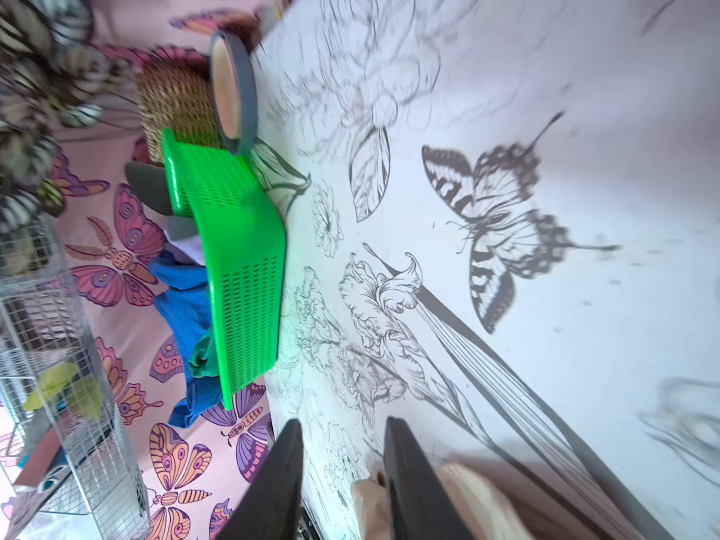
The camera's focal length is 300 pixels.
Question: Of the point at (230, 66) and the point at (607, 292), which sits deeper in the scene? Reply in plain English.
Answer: The point at (230, 66), it's more distant.

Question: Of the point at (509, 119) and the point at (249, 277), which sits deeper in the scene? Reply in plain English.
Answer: The point at (249, 277), it's more distant.

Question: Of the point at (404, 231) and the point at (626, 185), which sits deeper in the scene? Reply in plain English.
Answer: The point at (404, 231), it's more distant.

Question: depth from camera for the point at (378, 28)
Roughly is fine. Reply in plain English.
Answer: Around 175 mm.

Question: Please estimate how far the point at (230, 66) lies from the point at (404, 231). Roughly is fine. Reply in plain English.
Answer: It comes to 312 mm.

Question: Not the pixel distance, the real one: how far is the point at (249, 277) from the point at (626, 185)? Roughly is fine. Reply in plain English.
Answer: I'd say 322 mm.

